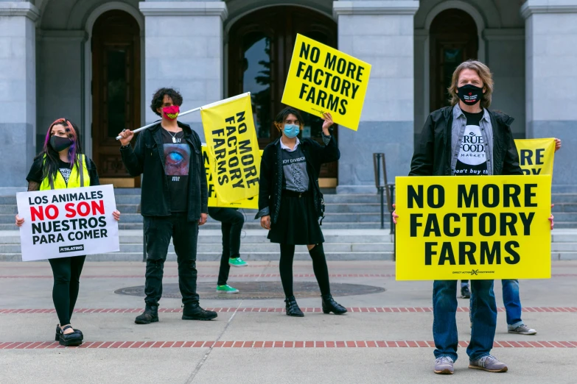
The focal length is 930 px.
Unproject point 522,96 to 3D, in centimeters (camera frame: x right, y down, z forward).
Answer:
(587, -239, 2336)

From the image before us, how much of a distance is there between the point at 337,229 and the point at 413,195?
11.6 m

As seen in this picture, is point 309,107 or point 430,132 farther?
point 309,107

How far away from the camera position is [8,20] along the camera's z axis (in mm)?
20266

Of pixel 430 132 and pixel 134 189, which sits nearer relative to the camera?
pixel 430 132

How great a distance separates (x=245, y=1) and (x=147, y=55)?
4.03m

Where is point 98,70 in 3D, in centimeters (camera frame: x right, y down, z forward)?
(-480, -306, 2355)

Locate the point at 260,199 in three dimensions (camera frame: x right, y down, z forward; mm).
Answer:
(-261, 72, 8695)

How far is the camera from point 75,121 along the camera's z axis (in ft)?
76.5

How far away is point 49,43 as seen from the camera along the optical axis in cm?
2339

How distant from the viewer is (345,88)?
32.5 ft

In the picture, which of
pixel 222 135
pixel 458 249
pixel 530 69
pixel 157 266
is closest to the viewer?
pixel 458 249

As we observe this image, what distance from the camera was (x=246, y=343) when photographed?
7016 millimetres

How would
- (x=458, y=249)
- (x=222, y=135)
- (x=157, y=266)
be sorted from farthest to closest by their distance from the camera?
(x=222, y=135) > (x=157, y=266) > (x=458, y=249)

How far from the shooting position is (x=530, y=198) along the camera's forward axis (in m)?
6.01

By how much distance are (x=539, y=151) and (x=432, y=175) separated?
514 centimetres

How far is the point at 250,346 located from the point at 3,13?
50.7 feet

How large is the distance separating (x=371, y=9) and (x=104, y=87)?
7.53m

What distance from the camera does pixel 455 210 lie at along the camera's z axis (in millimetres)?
6000

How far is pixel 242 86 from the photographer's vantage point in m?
23.4

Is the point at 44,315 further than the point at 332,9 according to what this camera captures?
No

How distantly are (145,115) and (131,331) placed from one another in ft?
45.7

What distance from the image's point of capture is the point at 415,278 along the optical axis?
597 centimetres
